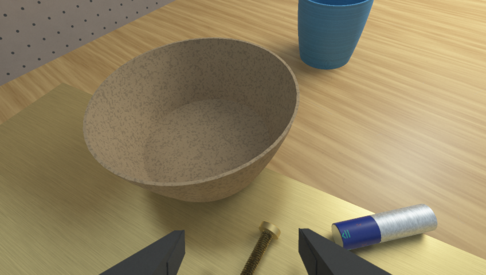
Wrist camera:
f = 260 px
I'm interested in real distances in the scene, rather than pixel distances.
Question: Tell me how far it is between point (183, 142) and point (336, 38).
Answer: about 189 millimeters

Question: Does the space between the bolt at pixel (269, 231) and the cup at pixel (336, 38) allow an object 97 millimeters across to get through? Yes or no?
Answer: yes

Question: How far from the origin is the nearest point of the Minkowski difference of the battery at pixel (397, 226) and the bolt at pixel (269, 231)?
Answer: about 36 millimeters

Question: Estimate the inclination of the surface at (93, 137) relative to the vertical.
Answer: about 12 degrees

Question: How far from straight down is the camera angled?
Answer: about 40 degrees

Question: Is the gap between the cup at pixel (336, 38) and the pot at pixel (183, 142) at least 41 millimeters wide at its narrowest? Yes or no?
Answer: yes

